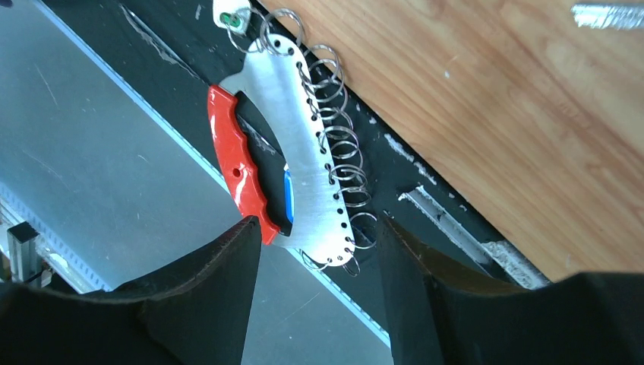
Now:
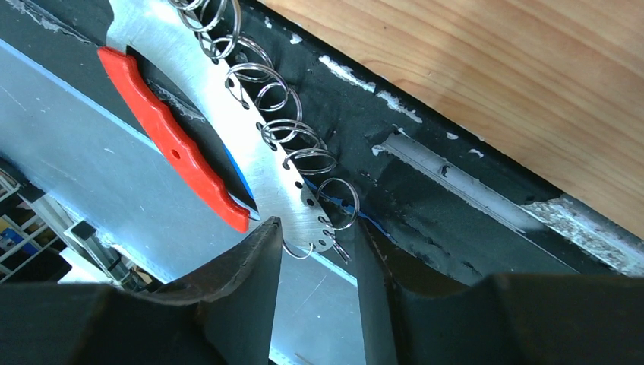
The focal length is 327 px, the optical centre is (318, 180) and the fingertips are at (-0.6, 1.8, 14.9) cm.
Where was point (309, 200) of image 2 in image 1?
[344, 224]
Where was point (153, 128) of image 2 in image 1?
[226, 150]
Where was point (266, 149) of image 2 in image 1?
[325, 182]
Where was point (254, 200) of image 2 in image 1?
[294, 218]
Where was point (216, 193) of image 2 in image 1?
[260, 209]
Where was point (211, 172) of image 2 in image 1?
[260, 192]
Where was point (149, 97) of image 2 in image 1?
[236, 128]
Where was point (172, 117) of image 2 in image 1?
[246, 145]
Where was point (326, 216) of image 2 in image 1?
[352, 236]
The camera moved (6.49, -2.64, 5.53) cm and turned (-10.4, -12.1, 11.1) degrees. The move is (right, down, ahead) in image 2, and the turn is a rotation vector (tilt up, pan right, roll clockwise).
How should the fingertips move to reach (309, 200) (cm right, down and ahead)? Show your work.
Match in image 1: (344, 224)
Lens distortion: small
Corrected for the turn = (344, 224) rotated by (10.4, 12.1, -11.1) degrees = (418, 152)
Shift in x = 418 − 309 = 109 px
Pixels from centre = 418 − 318 = 100 px
Depth = (focal length × move right − pixels from centre × move ahead) ÷ shift = (327 × 6.49 − 100 × 5.53) ÷ 109 = (2122.23 − 553) ÷ 109 = 1569.23 ÷ 109 = 14.4 cm
Right of the camera = (x − centre x) × depth ÷ focal length = (309 − 318) × 14.4 ÷ 327 = -0.4 cm
Down from the camera = (y − centre y) × depth ÷ focal length = (200 − 180) × 14.4 ÷ 327 = 0.9 cm
Offset = (right, down, depth) − fingertips = (-0.4, 0.9, 14.4) − (-0.6, 1.8, 14.9) = (0.2, -0.9, -0.5) cm
Is that point where the fingertips would close? yes
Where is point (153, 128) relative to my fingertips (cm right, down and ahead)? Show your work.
Match in image 1: (226, 150)
Lens distortion: small
Corrected for the turn = (226, 150) rotated by (10.4, 12.1, -11.1) degrees = (286, 103)
Shift in x = 286 − 153 = 133 px
Pixels from centre = 286 − 318 = -32 px
Depth = (focal length × move right − pixels from centre × move ahead) ÷ shift = (327 × 6.49 − (-32) × 5.53) ÷ 133 = (2122.23 − (-176.96)) ÷ 133 = 2299.19 ÷ 133 = 17.3 cm
Right of the camera = (x − centre x) × depth ÷ focal length = (153 − 318) × 17.3 ÷ 327 = -8.7 cm
Down from the camera = (y − centre y) × depth ÷ focal length = (128 − 180) × 17.3 ÷ 327 = -2.8 cm
Offset = (right, down, depth) − fingertips = (-8.7, -2.8, 17.3) − (-0.6, 1.8, 14.9) = (-8.1, -4.6, 2.4) cm
Is that point where the fingertips would close? no
